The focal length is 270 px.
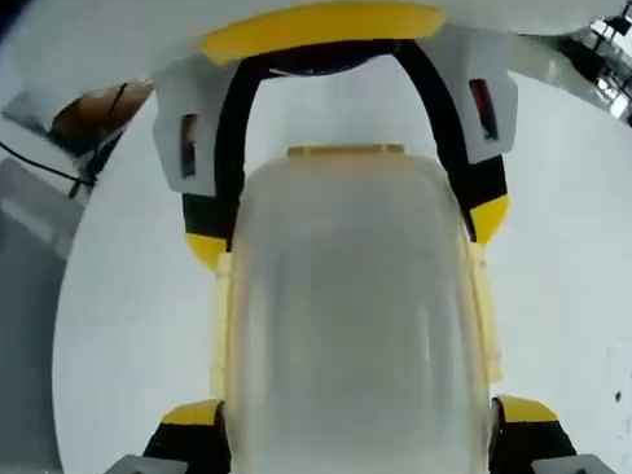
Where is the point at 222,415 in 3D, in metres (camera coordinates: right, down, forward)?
(-0.039, 0.066, 0.085)

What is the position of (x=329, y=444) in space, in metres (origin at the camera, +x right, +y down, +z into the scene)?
(0.002, 0.069, 0.073)

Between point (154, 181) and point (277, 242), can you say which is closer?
point (277, 242)

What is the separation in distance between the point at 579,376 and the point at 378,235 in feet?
0.688

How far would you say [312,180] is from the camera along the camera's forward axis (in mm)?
127

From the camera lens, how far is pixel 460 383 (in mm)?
76

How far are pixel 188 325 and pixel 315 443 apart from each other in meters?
0.143

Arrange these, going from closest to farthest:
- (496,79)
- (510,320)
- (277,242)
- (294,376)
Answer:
1. (496,79)
2. (294,376)
3. (277,242)
4. (510,320)

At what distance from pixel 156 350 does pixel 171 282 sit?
0.055 metres

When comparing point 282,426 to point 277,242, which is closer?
point 282,426

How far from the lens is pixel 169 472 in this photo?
0.145 feet

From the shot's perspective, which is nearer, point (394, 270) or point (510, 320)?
point (394, 270)

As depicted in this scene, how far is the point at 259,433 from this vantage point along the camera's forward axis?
0.078 m

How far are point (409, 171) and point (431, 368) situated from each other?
0.286 feet

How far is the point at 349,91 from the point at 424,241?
0.830 feet

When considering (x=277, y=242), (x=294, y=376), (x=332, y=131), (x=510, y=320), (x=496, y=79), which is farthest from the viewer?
(x=332, y=131)

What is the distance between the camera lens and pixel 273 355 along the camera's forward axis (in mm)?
91

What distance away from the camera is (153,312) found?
0.189 meters

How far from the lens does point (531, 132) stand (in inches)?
9.59

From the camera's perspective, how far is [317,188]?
0.405ft

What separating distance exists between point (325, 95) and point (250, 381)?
0.968ft

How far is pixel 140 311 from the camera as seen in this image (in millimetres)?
191

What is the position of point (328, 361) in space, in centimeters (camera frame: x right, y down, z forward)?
(0.3, 4.3, 8.7)
